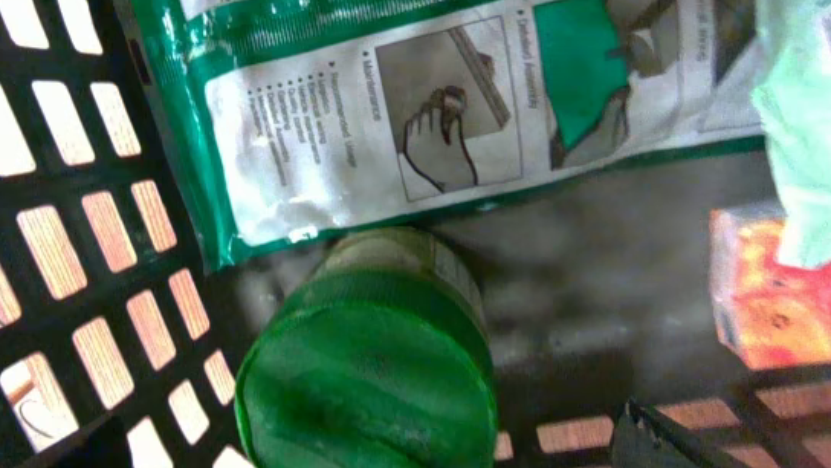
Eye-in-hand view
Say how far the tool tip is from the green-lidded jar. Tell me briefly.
Looks like 27 mm.

